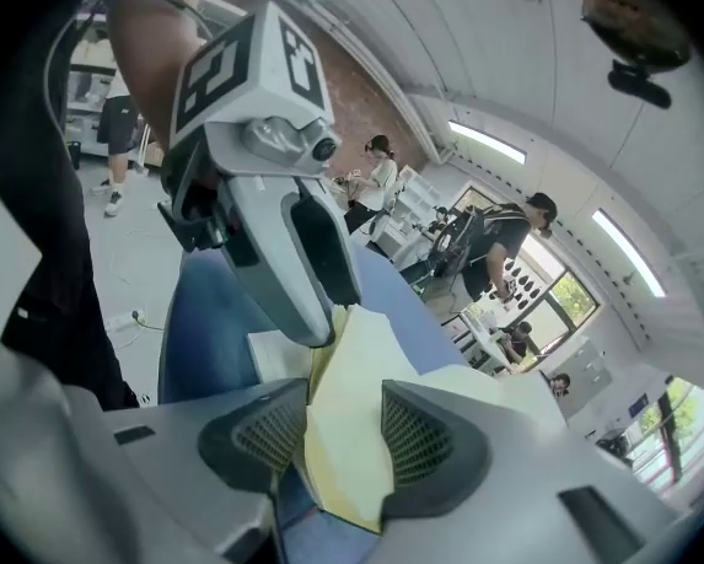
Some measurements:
Is the surface at column 466, row 170 out past 2 metres from the camera?
Yes.
How far is the surface at column 250, row 214 away from the surface at column 272, row 172?
0.036 metres.
Report the point-to-point distance between the surface at column 234, row 167 and the surface at column 466, row 170.
4.847 metres.
Which one is less deep in the scene, the surface at column 510, row 266 or the surface at column 286, row 141?
The surface at column 286, row 141.
